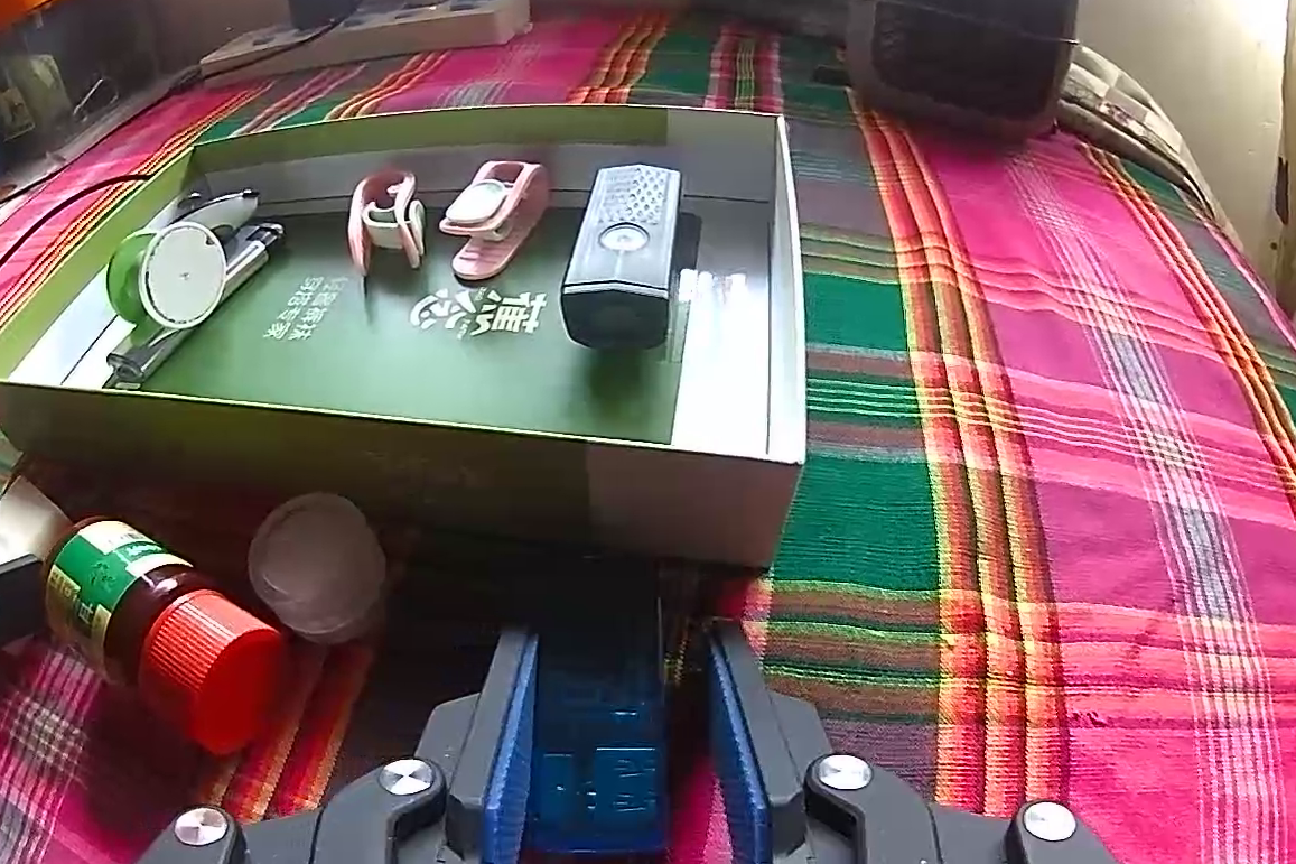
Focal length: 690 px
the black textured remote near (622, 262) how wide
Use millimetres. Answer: 26 mm
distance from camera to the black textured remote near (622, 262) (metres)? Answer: 0.169 m
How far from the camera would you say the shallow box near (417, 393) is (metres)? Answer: 0.175 m
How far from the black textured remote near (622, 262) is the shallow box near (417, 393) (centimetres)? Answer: 6.3 cm
